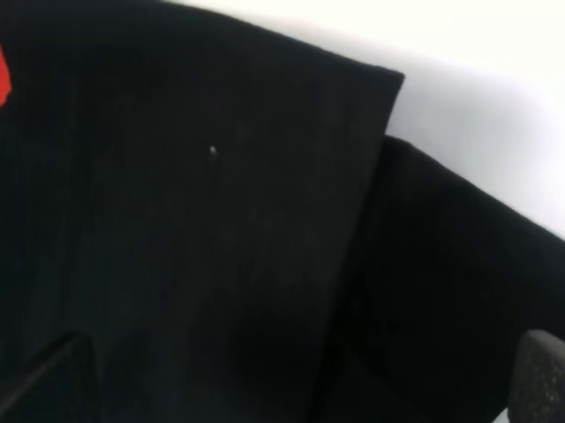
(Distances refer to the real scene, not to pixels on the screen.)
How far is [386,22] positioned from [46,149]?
12.0cm

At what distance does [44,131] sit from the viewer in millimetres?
181

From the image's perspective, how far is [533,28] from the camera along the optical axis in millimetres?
182

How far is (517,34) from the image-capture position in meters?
0.182

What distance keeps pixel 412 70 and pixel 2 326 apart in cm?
16.6

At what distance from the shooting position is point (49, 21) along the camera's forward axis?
0.174m

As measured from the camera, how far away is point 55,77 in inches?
7.01

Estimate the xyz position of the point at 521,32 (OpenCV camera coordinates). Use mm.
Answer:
(79, -61, 181)

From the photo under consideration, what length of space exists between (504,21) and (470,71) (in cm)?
1.9

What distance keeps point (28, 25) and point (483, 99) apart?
15.2 centimetres

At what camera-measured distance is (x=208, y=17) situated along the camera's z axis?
0.170 meters

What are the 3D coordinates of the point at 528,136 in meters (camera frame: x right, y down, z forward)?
(0.085, -0.027, 0.189)

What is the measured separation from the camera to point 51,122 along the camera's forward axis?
7.11 inches

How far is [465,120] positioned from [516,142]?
0.020 metres

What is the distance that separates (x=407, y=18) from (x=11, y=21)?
128mm

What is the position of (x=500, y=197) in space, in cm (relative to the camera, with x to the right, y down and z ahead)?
(7.7, -0.5, 19.3)

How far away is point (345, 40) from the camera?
0.587ft

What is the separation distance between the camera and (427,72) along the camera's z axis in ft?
0.599
